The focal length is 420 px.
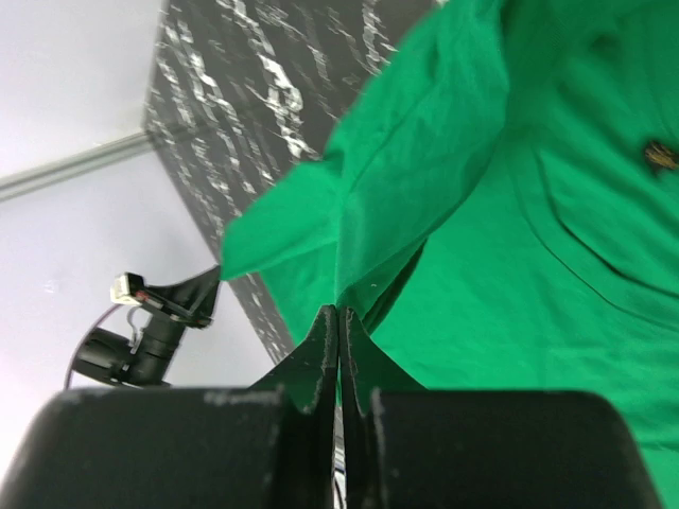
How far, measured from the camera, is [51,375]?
73.9cm

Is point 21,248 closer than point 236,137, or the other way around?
point 236,137

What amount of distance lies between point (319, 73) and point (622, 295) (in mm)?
277

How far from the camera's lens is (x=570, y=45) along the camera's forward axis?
0.20 metres

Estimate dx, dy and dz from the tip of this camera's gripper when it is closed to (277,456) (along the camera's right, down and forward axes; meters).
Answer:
(-0.004, -0.003, -0.115)

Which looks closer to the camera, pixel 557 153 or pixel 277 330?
pixel 557 153

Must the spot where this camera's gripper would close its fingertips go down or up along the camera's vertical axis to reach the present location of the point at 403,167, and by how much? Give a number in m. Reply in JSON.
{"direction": "up", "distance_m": 0.067}

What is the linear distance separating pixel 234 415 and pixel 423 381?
1.446 feet

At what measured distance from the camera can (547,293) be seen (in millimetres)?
273

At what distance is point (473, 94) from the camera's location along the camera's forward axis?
0.22 meters

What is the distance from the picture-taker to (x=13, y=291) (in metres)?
0.73

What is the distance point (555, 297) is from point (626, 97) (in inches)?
5.07

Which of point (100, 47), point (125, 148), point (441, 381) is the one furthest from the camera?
point (125, 148)

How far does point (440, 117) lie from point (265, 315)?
61.8 cm

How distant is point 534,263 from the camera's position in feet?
0.89

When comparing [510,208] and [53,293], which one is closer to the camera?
[510,208]

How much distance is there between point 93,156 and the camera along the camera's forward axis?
0.80 m

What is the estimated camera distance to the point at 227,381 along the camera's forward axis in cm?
88.2

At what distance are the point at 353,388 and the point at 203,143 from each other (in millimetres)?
612

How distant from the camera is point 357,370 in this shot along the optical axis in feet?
0.29

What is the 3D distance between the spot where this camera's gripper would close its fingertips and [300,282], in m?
0.43

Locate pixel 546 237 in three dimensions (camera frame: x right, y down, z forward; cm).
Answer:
(12.5, -1.4, 25.4)

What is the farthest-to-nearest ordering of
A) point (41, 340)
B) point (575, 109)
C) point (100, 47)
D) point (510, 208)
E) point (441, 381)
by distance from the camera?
point (41, 340)
point (100, 47)
point (441, 381)
point (510, 208)
point (575, 109)

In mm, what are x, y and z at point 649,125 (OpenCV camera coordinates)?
(141, -61, 189)

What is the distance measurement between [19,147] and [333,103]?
592 mm

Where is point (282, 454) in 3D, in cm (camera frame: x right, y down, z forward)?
(-0.6, 1.8, 3.7)

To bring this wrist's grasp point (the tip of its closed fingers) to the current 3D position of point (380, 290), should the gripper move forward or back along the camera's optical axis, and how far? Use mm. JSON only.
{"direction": "forward", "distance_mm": 34}
